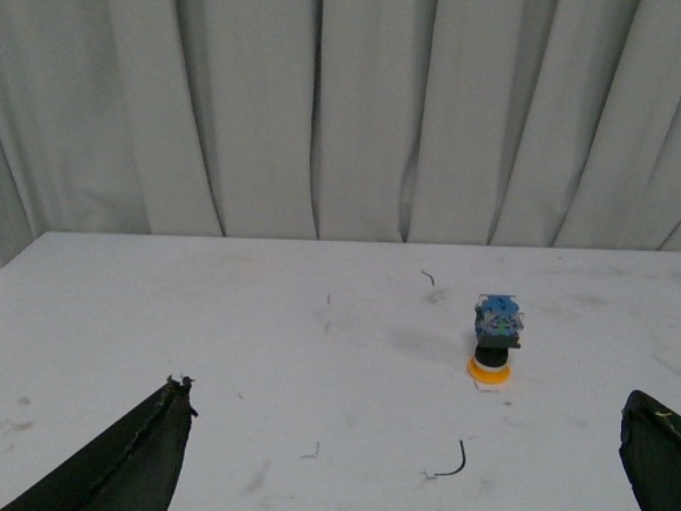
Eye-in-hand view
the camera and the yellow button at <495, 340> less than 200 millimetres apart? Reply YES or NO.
NO.

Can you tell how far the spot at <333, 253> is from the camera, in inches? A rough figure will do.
27 inches.

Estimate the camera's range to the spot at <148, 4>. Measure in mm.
531 millimetres.

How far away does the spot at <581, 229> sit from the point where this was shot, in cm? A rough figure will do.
67 centimetres.

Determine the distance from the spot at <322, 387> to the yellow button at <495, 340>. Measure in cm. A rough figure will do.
16 centimetres.

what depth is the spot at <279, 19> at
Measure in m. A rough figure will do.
0.54 metres.

